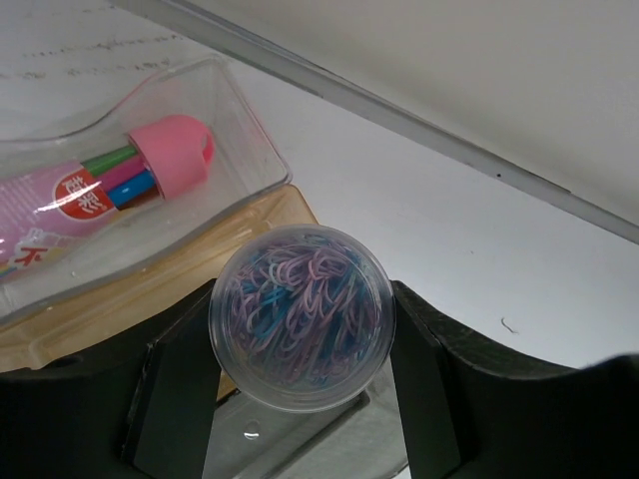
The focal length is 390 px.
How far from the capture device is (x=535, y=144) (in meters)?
0.32

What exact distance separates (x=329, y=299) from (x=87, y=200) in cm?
14.0

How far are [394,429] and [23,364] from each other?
8.80 inches

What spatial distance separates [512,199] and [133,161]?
0.29m

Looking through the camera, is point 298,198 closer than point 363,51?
Yes

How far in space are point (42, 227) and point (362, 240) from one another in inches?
7.48

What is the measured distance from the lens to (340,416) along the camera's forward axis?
10.08 inches

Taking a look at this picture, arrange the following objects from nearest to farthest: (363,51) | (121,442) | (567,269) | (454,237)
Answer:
(121,442)
(363,51)
(454,237)
(567,269)

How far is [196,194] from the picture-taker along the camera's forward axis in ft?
0.82

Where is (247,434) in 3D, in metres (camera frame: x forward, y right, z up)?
(0.235, -0.045, -0.115)

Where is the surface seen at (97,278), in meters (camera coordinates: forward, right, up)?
(0.222, -0.129, -0.019)

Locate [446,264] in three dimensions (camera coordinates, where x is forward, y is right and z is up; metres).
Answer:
(0.303, 0.097, -0.015)

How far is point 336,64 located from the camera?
0.956 ft

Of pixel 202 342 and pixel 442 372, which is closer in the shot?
pixel 442 372

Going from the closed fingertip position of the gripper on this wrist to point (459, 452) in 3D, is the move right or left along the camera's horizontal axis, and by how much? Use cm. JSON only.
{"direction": "right", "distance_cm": 3.1}

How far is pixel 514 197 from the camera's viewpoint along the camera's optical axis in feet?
1.11

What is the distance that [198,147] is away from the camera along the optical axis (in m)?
0.21

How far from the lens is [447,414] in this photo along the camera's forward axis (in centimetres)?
7.7

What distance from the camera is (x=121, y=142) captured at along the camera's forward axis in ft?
0.66

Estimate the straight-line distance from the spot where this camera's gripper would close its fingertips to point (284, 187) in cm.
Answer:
7.0

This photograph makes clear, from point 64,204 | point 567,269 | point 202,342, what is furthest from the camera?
point 567,269

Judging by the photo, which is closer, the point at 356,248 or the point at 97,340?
the point at 356,248

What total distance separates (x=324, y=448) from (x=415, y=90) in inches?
10.39

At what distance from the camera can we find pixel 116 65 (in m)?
0.24

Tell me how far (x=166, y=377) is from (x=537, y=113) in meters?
0.30

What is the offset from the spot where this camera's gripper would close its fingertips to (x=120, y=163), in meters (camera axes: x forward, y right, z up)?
(0.048, -0.097, 0.058)

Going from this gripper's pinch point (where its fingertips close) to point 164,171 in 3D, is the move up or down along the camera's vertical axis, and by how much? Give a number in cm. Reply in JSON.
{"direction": "up", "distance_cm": 5.5}
